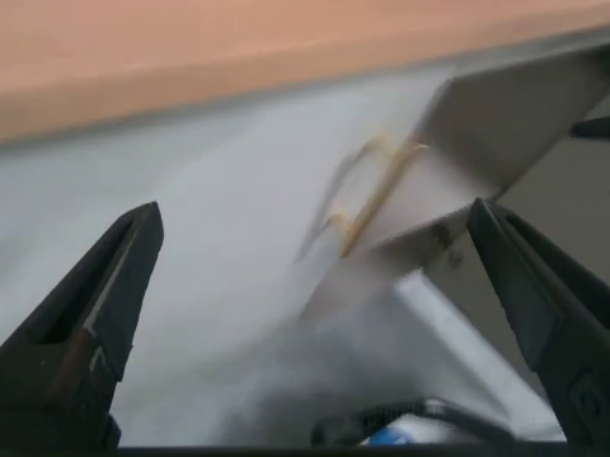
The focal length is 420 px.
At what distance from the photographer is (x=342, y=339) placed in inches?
36.72

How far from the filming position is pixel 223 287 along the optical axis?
37.1 centimetres

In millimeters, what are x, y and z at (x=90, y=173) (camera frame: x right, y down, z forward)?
(-89, -23, 167)

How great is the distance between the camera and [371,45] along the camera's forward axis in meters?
0.168

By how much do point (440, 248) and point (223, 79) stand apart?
2.593ft

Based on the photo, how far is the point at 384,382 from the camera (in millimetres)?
914

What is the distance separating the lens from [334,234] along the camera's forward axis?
0.410 meters

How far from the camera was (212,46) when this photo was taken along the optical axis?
13.3 centimetres

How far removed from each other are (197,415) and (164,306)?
51.6 centimetres

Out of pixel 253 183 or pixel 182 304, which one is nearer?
pixel 253 183

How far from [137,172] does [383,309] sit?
0.889 m

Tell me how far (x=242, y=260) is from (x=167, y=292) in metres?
0.064

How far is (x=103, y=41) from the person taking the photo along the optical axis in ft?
0.382

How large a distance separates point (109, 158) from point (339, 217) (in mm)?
230

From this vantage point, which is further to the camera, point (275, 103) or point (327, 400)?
point (327, 400)

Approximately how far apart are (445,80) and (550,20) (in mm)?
64

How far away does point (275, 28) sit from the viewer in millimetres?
144

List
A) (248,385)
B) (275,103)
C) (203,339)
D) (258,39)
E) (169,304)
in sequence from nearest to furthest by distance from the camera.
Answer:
(258,39)
(275,103)
(169,304)
(203,339)
(248,385)

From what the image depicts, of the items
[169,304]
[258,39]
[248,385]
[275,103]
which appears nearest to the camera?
[258,39]

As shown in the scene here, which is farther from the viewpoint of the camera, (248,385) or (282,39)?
(248,385)

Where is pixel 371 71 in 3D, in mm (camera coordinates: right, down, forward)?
(34, -80, 212)

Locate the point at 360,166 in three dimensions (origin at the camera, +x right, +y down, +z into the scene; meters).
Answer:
(0.040, -0.045, 0.305)

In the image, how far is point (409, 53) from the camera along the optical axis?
0.187m
